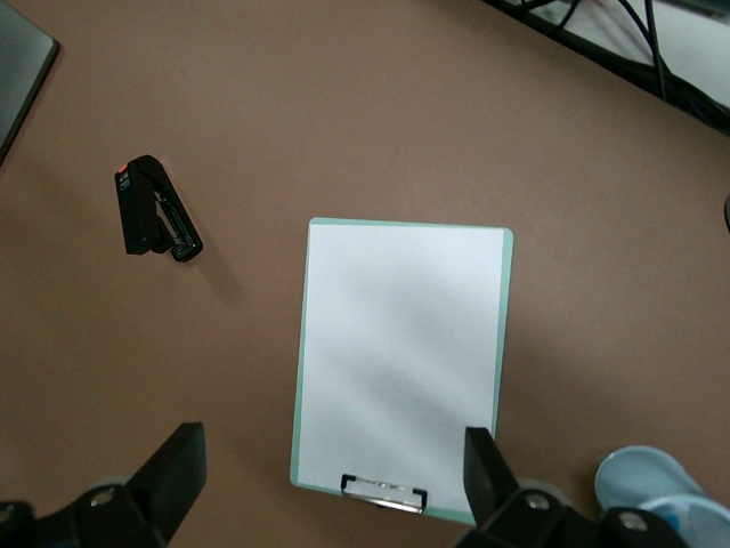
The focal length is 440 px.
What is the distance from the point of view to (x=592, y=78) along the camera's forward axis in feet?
1.403

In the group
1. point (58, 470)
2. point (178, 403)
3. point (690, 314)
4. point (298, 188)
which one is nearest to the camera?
point (690, 314)

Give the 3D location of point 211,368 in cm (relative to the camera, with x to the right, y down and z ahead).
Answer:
(-19.1, 11.3, 53.9)

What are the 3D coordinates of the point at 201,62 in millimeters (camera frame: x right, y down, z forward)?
(-205, -264, 540)

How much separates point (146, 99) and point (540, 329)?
54.9 cm

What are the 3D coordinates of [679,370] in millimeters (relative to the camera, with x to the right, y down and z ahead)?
(291, 88, 408)

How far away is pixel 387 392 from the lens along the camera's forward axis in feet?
1.574

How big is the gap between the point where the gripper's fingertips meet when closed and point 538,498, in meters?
0.079

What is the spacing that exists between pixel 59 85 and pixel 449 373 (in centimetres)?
63.9

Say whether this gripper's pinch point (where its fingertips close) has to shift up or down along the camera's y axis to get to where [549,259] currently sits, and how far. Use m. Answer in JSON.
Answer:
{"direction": "up", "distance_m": 0.076}

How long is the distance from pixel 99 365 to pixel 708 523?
0.685 meters

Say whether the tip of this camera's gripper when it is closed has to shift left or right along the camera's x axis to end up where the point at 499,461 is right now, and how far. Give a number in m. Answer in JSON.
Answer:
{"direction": "right", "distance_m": 0.048}

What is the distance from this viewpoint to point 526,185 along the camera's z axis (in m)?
0.444

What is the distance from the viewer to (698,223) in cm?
40.5

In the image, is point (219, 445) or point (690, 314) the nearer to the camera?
point (690, 314)

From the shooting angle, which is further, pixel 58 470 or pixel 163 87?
pixel 58 470

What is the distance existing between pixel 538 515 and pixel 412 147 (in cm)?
42.1

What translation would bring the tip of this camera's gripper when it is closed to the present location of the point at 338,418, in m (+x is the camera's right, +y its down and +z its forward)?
(-0.022, 0.100, 0.331)

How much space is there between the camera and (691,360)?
15.97 inches

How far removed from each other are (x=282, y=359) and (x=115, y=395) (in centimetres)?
24.9

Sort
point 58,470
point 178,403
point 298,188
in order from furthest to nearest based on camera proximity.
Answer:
1. point 58,470
2. point 178,403
3. point 298,188

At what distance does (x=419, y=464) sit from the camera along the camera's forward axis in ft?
1.545

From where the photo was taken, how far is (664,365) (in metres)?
0.411

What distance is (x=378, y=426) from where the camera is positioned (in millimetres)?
483

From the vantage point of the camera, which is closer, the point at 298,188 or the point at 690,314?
the point at 690,314

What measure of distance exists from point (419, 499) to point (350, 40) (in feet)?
1.661

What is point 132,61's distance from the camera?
1.860 ft
